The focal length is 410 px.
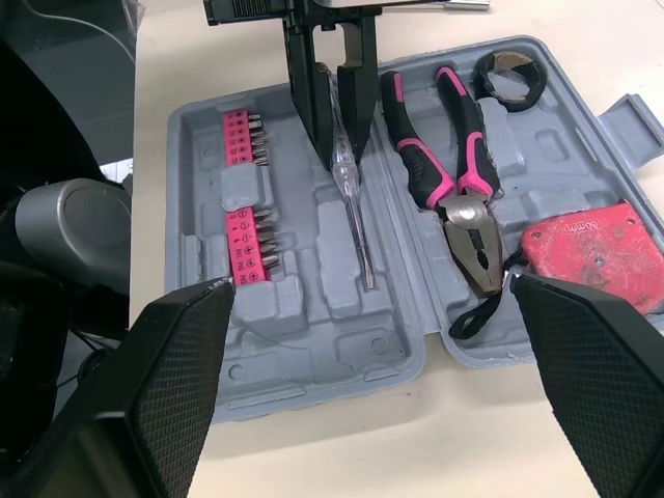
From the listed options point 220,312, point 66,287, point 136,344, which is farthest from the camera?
point 66,287

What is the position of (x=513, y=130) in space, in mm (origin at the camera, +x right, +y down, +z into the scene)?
(108, -71, 241)

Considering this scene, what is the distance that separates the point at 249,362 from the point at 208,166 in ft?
0.42

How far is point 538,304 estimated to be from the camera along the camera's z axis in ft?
0.29

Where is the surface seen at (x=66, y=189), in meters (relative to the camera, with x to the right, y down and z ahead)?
(-0.188, -0.042, 0.286)

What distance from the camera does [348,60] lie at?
214 mm

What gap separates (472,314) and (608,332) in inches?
4.87

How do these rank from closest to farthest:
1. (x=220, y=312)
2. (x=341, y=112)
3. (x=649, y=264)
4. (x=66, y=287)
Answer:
(x=220, y=312) < (x=649, y=264) < (x=341, y=112) < (x=66, y=287)

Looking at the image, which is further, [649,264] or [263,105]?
[263,105]

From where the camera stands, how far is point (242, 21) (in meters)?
0.19

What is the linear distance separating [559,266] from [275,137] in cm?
17.7

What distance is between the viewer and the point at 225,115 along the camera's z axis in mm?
255

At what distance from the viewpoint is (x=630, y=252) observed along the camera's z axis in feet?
0.61

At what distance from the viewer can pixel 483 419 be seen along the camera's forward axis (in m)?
0.19

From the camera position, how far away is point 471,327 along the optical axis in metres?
0.18

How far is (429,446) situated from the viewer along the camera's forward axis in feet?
0.62

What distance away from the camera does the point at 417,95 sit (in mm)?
263

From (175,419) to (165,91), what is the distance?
308 millimetres

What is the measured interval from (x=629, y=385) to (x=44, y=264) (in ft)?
1.18

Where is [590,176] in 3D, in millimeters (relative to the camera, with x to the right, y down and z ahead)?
(141, -40, 220)

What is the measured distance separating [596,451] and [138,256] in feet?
0.81

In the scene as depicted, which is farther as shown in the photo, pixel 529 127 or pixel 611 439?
pixel 529 127

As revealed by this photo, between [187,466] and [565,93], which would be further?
[565,93]
